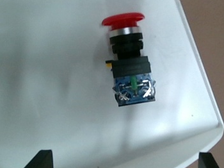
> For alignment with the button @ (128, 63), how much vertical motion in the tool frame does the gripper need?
2.2 inches up
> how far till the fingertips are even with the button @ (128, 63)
2.6 inches
